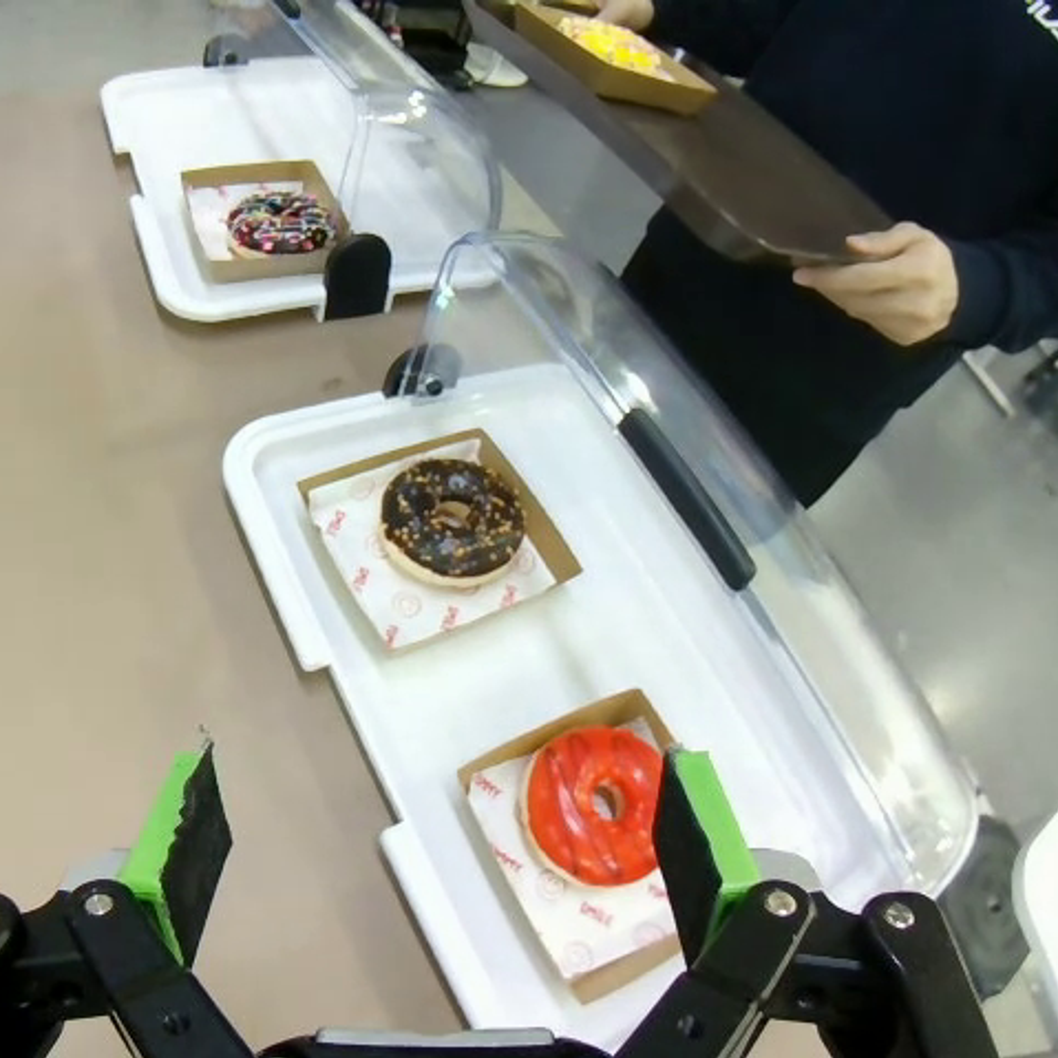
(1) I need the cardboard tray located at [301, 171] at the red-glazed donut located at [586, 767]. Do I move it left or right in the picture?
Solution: Right
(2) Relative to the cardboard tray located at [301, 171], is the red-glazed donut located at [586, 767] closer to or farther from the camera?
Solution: Closer
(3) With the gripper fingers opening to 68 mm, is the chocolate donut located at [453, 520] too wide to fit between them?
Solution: Yes
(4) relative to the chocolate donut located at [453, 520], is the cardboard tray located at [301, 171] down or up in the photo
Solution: Up
